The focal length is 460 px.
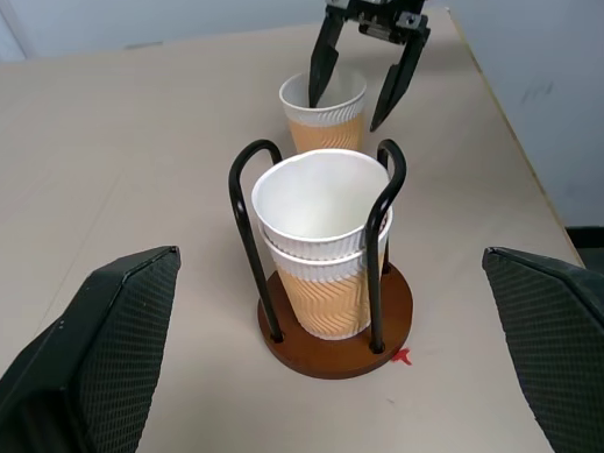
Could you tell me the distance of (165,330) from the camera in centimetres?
9.4

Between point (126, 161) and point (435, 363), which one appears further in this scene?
point (126, 161)

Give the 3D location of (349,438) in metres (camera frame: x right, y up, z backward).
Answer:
(0.026, -0.115, -0.248)

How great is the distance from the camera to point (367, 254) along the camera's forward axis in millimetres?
231

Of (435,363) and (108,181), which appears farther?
(108,181)

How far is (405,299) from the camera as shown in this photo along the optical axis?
0.976 ft

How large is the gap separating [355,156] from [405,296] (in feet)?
0.338

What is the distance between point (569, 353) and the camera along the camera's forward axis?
7.5 centimetres

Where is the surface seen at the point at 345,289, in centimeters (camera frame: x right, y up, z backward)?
(2.3, -3.4, -24.6)

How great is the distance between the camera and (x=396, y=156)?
0.229 metres

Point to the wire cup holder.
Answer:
(339, 359)

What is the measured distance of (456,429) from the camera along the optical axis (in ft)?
0.797

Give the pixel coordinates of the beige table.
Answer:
(85, 202)

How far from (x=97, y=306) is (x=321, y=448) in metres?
0.211

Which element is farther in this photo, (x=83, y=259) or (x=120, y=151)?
(x=120, y=151)

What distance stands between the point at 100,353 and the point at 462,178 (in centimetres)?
35.8

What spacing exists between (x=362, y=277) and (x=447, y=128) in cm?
23.9

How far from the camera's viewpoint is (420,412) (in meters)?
0.252

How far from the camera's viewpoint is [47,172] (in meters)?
0.474
